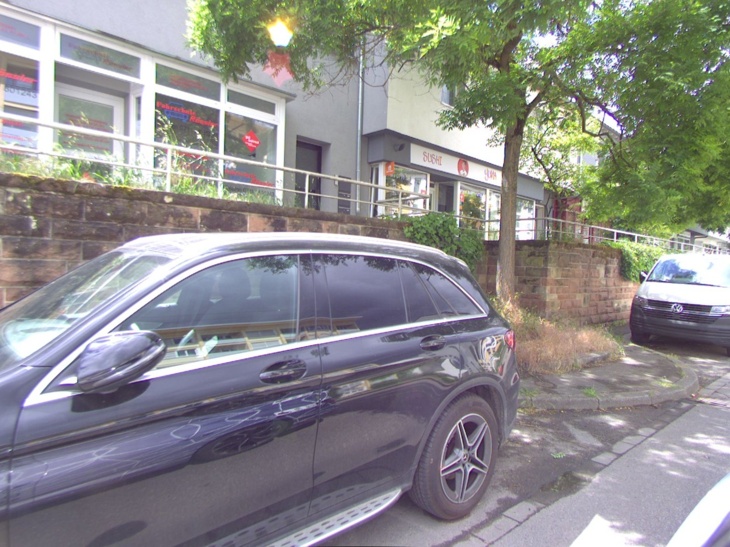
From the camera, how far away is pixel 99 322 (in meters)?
2.82

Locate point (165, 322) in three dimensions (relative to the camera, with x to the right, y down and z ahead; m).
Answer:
(-1.39, 0.32, 3.14)

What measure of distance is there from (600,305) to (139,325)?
10.4 meters

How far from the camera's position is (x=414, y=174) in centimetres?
1325

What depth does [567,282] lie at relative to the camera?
949 cm

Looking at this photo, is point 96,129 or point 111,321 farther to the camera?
point 96,129

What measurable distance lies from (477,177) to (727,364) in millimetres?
8098

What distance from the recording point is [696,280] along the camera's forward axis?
9099 mm

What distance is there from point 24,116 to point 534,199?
16490 millimetres

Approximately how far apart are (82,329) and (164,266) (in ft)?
4.06

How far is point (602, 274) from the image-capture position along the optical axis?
35.0 ft

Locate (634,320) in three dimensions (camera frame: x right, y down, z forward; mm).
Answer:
(5618, 945, 9512)

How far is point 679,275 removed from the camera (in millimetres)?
9582

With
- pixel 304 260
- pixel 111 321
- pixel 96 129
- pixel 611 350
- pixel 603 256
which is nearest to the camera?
pixel 304 260

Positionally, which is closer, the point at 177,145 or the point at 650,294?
the point at 177,145

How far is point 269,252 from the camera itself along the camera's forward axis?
2.05 metres

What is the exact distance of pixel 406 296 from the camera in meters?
2.63

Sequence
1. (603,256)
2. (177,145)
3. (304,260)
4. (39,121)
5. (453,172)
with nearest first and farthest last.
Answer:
1. (304,260)
2. (39,121)
3. (177,145)
4. (603,256)
5. (453,172)

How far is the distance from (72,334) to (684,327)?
985 centimetres

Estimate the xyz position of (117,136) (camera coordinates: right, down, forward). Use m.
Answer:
(-2.17, -1.15, 3.93)

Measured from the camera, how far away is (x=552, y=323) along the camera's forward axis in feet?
25.8

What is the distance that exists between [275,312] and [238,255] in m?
1.80
